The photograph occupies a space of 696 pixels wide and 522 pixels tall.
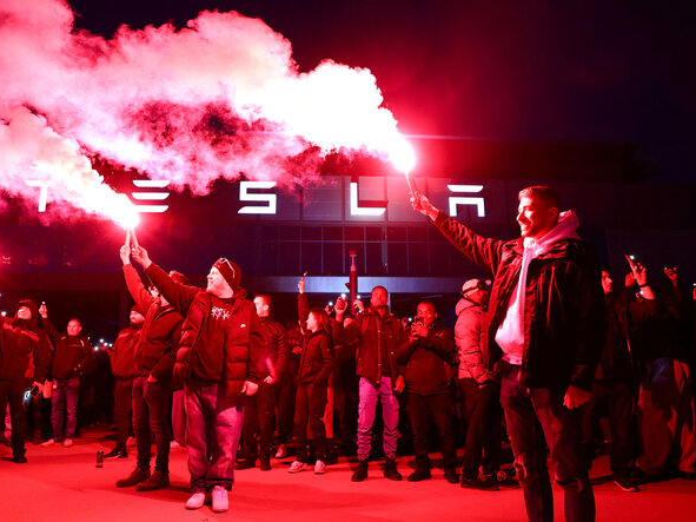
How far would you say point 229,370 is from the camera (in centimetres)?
512

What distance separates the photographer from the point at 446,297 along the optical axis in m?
30.2

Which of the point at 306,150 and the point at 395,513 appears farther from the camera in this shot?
the point at 306,150

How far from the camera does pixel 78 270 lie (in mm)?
26432

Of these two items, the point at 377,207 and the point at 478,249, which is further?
the point at 377,207

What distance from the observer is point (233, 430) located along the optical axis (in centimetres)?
511

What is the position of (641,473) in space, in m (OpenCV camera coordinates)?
(3.72, 2.69, 6.38)

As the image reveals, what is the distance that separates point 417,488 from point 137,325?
213 inches

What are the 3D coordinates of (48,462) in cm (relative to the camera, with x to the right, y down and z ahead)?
(-469, 316, 785)

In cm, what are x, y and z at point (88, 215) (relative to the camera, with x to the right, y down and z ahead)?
(-1344, -238, 2597)

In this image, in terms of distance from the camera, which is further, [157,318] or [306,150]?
[306,150]

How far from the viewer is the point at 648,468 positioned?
635 centimetres

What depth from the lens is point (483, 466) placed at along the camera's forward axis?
6090 mm

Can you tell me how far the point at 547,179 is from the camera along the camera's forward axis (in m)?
30.8

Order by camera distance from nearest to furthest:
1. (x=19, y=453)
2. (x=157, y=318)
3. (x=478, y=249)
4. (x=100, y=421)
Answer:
(x=478, y=249) → (x=157, y=318) → (x=19, y=453) → (x=100, y=421)

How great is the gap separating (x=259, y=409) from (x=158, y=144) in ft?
24.1

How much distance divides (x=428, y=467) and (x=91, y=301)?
2746 centimetres

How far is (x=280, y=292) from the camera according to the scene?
27483 mm

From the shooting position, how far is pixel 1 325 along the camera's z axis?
26.1 ft

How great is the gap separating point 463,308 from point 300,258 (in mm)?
21199

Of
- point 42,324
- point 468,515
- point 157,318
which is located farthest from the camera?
point 42,324

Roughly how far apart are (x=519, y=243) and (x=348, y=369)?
19.4ft

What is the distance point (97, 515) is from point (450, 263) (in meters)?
26.0
